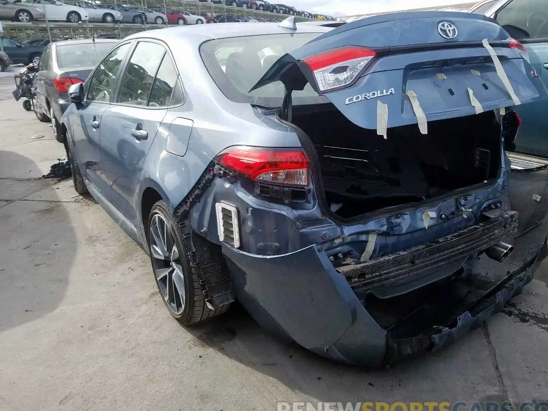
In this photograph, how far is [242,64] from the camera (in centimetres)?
267

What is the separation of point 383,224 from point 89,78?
10.6ft

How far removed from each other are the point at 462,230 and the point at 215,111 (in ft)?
4.55

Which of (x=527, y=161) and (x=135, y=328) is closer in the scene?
(x=135, y=328)

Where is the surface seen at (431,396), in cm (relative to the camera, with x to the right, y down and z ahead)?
(76, 92, 220)

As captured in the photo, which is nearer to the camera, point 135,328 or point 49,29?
point 135,328

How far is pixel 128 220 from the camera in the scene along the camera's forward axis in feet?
11.3

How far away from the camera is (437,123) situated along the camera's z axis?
2.74m

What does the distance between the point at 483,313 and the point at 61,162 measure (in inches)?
220

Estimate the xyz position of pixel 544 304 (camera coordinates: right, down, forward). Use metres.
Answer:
(1.71, 0.62, 2.87)

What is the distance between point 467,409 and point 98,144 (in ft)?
10.3

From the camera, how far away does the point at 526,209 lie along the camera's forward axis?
308cm

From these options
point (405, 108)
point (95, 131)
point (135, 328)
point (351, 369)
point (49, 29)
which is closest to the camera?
point (405, 108)

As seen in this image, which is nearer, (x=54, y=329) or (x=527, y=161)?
(x=54, y=329)

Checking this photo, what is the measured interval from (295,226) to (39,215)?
3906mm

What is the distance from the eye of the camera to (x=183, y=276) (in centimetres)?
260

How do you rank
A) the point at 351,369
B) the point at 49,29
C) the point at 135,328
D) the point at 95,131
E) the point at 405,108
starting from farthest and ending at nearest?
the point at 49,29 → the point at 95,131 → the point at 135,328 → the point at 351,369 → the point at 405,108

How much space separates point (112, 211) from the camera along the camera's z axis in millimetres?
3798

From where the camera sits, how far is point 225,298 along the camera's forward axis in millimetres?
2465

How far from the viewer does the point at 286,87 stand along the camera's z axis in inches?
84.6

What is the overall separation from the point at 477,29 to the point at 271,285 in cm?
161

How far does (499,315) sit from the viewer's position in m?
2.79

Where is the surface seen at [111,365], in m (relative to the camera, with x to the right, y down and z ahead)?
(-0.90, 0.89, 2.57)
